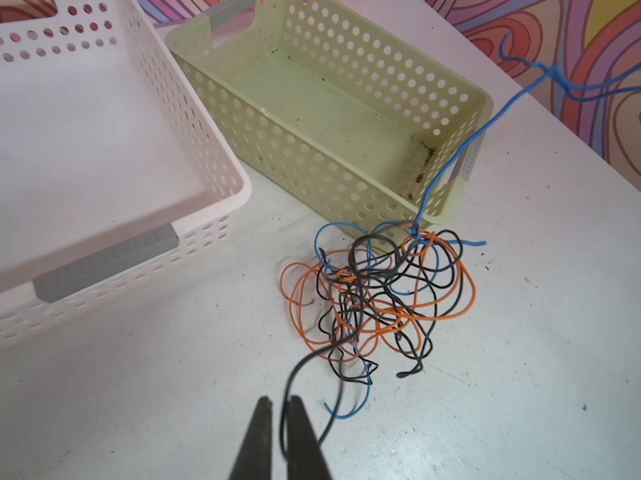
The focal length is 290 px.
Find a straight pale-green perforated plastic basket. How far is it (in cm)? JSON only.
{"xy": [334, 108], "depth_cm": 39.0}
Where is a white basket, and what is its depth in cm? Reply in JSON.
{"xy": [47, 144], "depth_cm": 28.4}
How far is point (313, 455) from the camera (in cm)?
6.9
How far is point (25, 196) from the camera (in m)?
0.260
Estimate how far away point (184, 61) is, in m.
0.258
